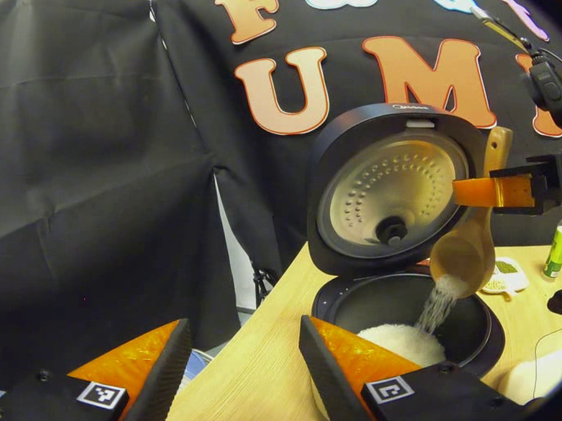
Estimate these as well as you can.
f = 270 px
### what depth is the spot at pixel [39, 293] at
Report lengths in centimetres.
33.1 cm

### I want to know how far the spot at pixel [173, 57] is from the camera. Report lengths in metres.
0.800 m

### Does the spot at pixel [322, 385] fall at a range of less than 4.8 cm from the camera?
No

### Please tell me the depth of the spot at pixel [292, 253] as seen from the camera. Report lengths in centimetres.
108.0 cm

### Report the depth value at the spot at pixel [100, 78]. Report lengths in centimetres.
50.7 cm

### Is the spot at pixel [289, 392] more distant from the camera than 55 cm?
No

